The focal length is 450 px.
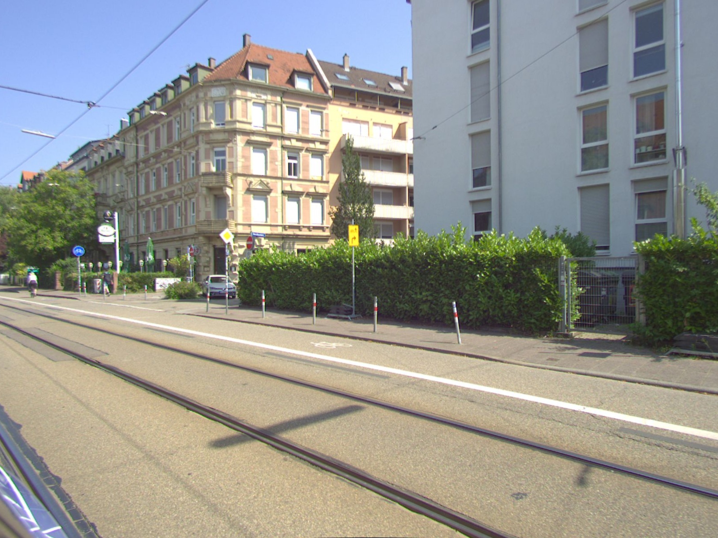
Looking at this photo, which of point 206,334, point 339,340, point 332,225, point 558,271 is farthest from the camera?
point 332,225

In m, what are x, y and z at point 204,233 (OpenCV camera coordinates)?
(-11.38, -2.51, 33.40)

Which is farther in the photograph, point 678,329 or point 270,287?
point 270,287

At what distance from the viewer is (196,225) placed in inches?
1318

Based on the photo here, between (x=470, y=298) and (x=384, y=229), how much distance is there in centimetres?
2835

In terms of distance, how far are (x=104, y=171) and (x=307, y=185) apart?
91.1 feet

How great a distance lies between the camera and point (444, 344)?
9872 mm

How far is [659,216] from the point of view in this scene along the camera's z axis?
1372 cm

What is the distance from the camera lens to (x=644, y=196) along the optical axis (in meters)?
14.1

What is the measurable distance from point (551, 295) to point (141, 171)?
42.4m

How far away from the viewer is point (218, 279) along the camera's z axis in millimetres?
29838

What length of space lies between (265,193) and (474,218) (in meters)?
20.6

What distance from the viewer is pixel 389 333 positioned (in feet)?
38.6

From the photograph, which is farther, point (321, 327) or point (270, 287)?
point (270, 287)

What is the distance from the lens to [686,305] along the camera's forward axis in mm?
8194

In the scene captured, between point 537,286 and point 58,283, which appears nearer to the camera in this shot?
point 537,286

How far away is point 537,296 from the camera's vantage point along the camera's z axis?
33.8ft

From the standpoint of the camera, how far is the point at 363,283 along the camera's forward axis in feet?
46.2

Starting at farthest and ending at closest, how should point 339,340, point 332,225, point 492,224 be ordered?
1. point 332,225
2. point 492,224
3. point 339,340

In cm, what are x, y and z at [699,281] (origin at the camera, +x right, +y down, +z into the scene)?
(624, 23, 805)

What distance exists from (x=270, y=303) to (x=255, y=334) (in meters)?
5.33

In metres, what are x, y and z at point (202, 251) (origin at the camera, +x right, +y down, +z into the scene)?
(-11.90, -1.30, 34.39)

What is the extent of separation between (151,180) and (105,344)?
3613 centimetres
